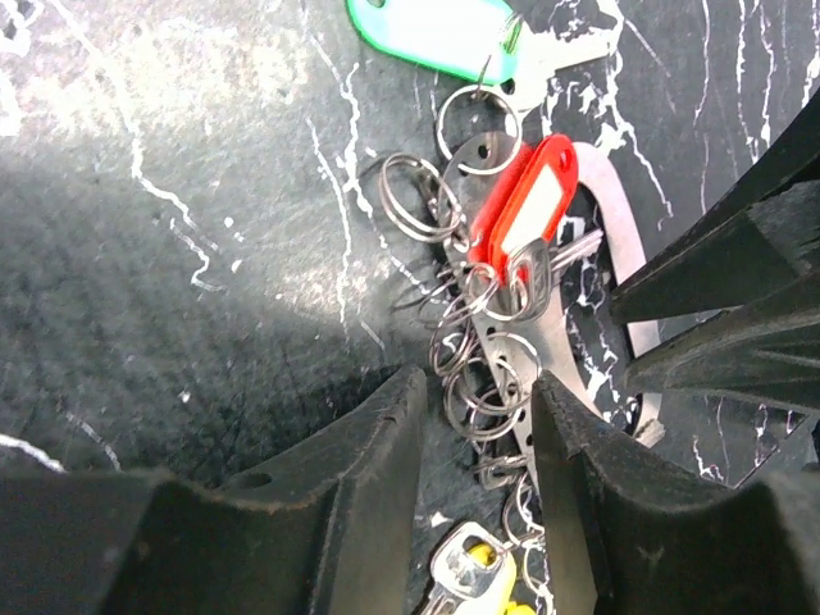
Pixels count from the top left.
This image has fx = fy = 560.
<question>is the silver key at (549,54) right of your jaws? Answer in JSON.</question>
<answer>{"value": true}</answer>
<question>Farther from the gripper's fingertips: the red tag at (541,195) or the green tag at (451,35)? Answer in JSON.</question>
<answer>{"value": "green tag"}</answer>
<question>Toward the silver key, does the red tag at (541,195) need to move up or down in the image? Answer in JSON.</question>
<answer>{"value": "up"}</answer>
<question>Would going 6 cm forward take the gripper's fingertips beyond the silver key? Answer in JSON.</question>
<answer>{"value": false}</answer>
